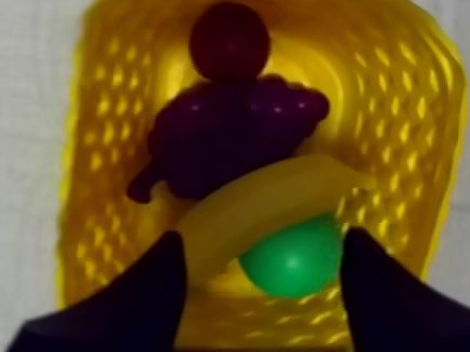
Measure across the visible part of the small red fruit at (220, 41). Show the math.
True size ≈ 4.5 cm
Opposite edges: (189, 41), (270, 41)
Apparent size = 270 − 189 = 81 px
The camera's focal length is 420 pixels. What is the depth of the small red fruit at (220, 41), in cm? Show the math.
Depth = focal length × true size / apparent size = 420 × 4.5 / 81 = 23.3 cm
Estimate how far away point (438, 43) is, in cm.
17.9
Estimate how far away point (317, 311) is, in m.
0.253
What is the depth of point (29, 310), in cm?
25.7
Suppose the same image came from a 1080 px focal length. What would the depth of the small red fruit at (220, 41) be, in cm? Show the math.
Depth = focal length × true size / apparent size = 1080 × 4.5 / 81 = 60.0 cm
